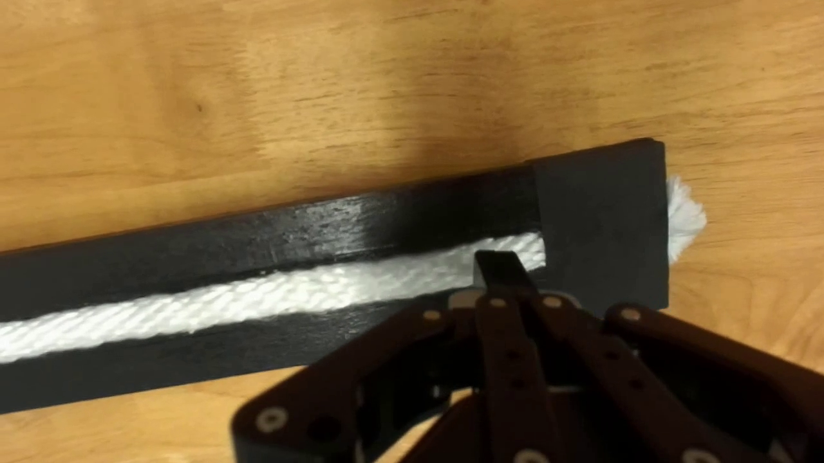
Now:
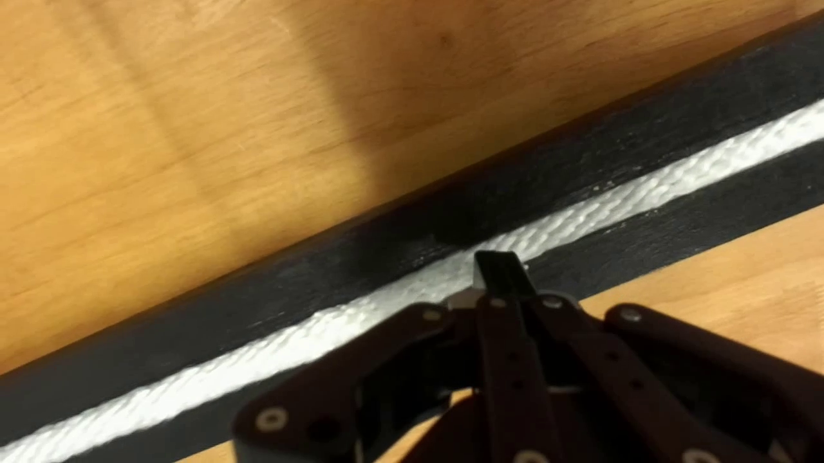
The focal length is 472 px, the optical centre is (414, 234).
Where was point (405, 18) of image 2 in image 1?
[166, 81]
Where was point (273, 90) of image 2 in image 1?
[34, 110]
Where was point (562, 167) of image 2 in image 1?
[226, 246]
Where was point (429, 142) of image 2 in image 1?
[174, 194]
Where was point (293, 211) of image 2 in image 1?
[35, 225]
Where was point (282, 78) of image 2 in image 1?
[43, 102]
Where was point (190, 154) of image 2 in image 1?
out of view
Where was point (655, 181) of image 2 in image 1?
[313, 280]
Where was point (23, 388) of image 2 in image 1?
out of view
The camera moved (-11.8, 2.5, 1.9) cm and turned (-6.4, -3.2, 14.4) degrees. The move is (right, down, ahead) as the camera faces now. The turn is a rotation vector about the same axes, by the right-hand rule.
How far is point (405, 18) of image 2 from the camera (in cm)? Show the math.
In image 1: (166, 81)
Lens distortion: small
Corrected for the turn = (166, 81) rotated by (6.4, 3.2, -14.4) degrees = (154, 91)
Parallax in x = 154 - 405 = -251 px
Pixels from centre = 154 - 414 = -260 px
Depth = (focal length × move right - pixels from centre × move ahead) / parallax = (472 × (-11.8) - (-260) × 1.9) / (-251) = (-5569.6 - (-494)) / (-251) = -5075.6 / (-251) = 20.2 cm
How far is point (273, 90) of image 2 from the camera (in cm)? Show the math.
In image 1: (34, 110)
Lens distortion: small
Corrected for the turn = (34, 110) rotated by (6.4, 3.2, -14.4) degrees = (43, 154)
Parallax in x = 43 - 273 = -230 px
Pixels from centre = 43 - 414 = -371 px
Depth = (focal length × move right - pixels from centre × move ahead) / parallax = (472 × (-11.8) - (-371) × 1.9) / (-230) = (-5569.6 - (-704.9)) / (-230) = -4864.7 / (-230) = 21.2 cm
